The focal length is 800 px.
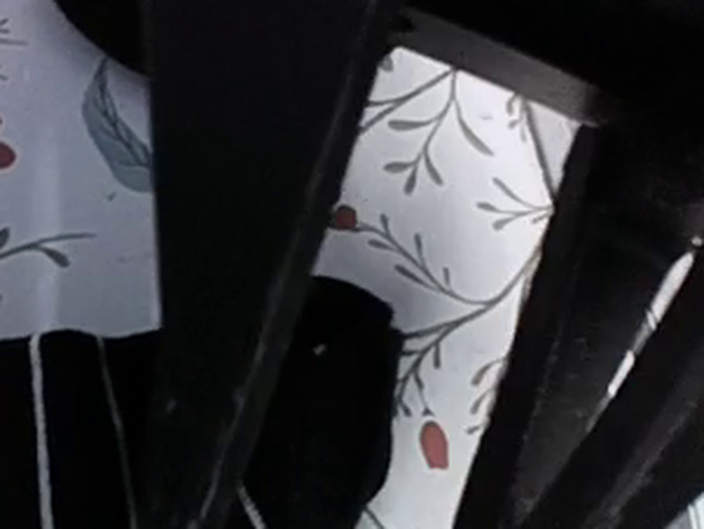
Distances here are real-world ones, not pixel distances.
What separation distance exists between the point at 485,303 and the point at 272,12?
0.345 ft

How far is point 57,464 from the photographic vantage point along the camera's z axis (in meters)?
0.10

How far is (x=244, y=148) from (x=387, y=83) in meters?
0.12

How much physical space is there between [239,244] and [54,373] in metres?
0.06

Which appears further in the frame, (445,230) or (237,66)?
(445,230)

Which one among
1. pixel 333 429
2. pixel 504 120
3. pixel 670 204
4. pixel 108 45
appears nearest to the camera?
pixel 670 204

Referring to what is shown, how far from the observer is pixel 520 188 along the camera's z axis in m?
0.17

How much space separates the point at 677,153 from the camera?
88 mm

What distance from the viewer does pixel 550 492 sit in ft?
0.27

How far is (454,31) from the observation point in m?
0.10

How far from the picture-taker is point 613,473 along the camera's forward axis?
0.07 meters

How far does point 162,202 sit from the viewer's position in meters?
0.06

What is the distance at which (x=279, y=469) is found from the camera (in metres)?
0.11

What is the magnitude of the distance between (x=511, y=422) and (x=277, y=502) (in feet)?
0.11

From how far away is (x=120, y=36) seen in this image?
0.14m

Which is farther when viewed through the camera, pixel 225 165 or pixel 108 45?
pixel 108 45

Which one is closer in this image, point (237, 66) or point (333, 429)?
point (237, 66)

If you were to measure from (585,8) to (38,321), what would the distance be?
9.1 cm

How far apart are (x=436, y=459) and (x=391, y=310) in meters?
0.03

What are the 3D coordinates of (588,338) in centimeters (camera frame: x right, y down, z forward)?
(3.1, 0.9, 10.0)

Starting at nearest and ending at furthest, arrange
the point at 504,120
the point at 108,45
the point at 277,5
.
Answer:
the point at 277,5, the point at 108,45, the point at 504,120

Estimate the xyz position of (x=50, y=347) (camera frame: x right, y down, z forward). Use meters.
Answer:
(-0.043, 0.012, 0.109)

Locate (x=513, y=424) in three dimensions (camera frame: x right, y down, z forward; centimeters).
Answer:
(2.0, 2.0, 9.7)
